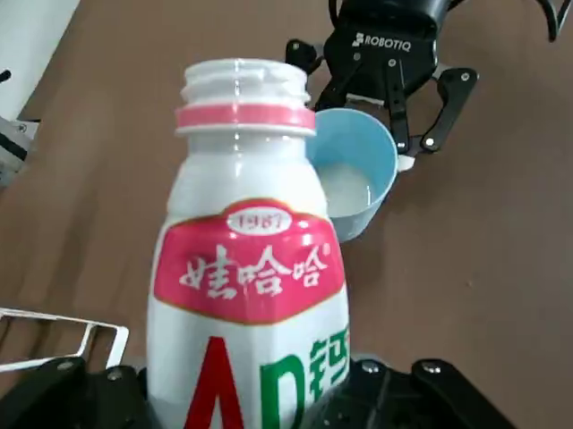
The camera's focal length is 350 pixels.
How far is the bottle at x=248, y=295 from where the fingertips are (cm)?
8.1 cm
